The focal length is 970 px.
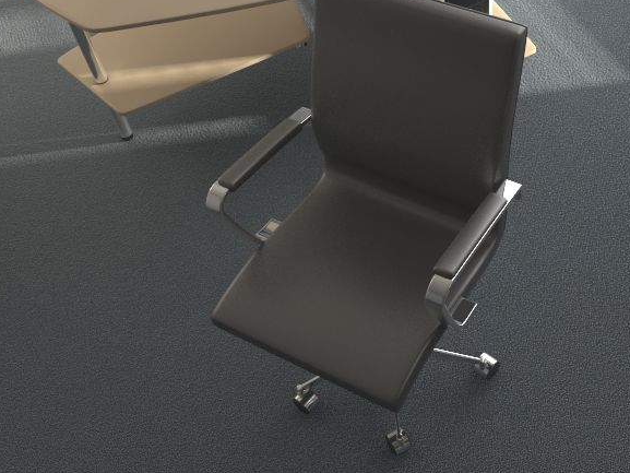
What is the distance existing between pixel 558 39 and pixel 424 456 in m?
1.58

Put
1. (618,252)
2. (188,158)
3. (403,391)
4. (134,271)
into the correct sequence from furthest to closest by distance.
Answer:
(188,158) → (134,271) → (618,252) → (403,391)

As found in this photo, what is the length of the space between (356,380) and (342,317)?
0.15m

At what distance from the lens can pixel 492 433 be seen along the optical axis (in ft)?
8.29

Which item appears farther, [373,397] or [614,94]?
[614,94]

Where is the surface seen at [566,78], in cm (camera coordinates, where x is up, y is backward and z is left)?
(53, -320, -85)

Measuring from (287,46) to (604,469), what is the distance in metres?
1.58

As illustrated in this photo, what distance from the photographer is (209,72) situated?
3067mm

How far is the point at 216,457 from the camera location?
261cm

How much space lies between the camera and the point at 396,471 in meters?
2.51

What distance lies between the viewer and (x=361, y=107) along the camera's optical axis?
86.0 inches

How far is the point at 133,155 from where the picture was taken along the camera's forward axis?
10.8ft

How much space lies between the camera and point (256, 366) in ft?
9.01

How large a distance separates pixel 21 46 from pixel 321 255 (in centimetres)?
199

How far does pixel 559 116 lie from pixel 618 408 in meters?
1.03

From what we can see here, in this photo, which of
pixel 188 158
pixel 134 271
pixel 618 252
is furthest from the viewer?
pixel 188 158

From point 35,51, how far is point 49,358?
136 centimetres

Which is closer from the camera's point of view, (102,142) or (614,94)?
(614,94)

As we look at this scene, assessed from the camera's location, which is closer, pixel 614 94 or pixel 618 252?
pixel 618 252

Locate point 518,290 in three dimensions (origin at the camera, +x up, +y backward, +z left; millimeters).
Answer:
(-153, -2759, -581)

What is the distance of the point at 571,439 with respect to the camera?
248 centimetres

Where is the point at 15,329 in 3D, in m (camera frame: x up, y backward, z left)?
(-0.27, -2.95, 0.89)

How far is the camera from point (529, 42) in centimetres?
314
